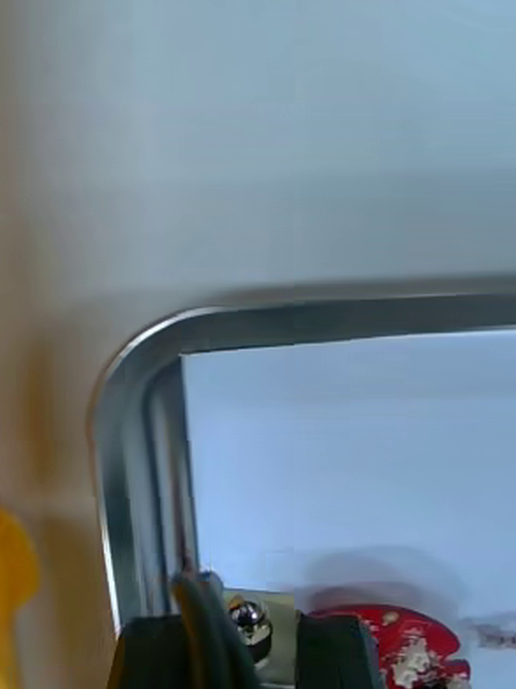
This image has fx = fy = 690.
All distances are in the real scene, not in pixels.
As the crow flies, the spot at pixel (493,578) to the spot at pixel (184,561) is 12.0 centimetres.
As the crow flies, the spot at pixel (374,610) to the spot at pixel (168,131) is 18.0 centimetres.
As the crow flies, the spot at pixel (393,36) to the spot at pixel (185,117) is 6.4 centimetres.
Of the spot at pixel (90,594) and the spot at pixel (393,36), the one nearer the lens is the spot at pixel (393,36).
From the viewpoint of this photo, the spot at pixel (184,561) is 24.8 centimetres away.
Between the spot at pixel (493,578) and the spot at pixel (168,131), the nearer to the camera turns out to be the spot at pixel (168,131).
